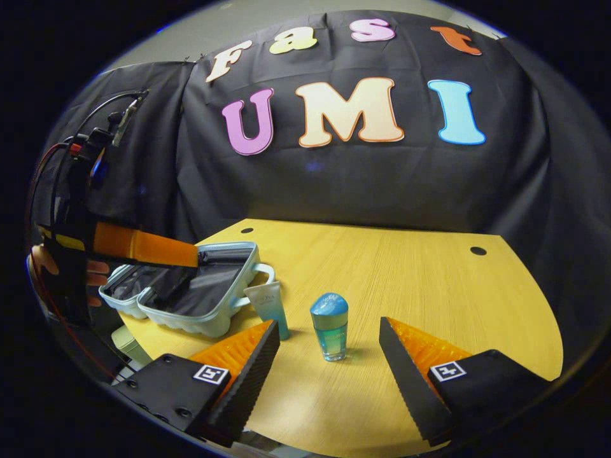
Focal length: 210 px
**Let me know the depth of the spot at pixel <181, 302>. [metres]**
0.410 m

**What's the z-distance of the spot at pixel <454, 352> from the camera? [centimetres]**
7.0 cm

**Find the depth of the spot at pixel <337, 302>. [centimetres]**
20.6 cm

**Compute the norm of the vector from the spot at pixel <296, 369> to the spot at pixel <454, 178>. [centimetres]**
74.2 cm

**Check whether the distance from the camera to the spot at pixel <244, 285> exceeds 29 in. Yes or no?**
no

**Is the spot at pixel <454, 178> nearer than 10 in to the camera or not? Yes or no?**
no

